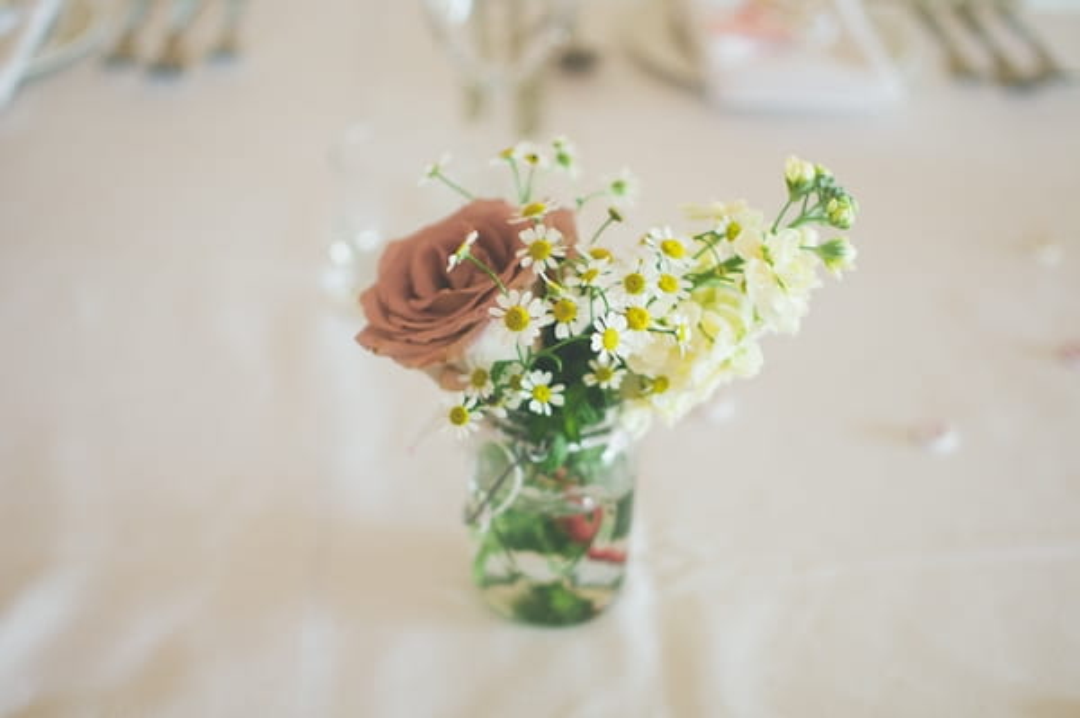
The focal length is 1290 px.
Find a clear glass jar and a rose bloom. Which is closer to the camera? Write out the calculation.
Clear glass jar: at (551, 522), depth ≈ 57.3 cm
Rose bloom: at (441, 296), depth ≈ 49.8 cm
Depths: 49.8 < 57.3
Closer: rose bloom
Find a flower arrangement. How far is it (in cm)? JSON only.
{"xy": [598, 297], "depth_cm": 49.6}
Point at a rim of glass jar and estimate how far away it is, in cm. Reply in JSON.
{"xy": [585, 443], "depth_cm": 55.0}
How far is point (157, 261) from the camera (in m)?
0.803
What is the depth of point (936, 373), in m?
0.755
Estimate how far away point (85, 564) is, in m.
0.641
